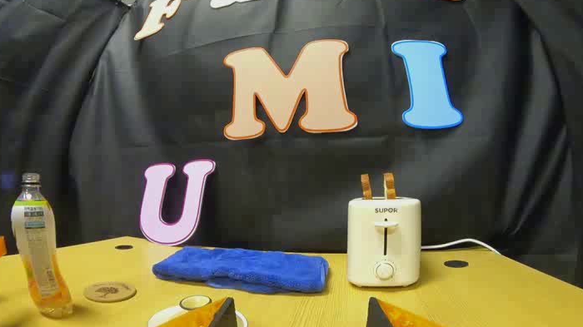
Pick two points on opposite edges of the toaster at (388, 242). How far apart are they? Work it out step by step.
Actual span ≈ 13.1 cm
Endpoints: (347, 242), (420, 242)
Span in the image = 420 - 347 = 73 px
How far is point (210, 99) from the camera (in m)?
0.796
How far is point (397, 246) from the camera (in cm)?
43.3
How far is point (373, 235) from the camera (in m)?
0.447
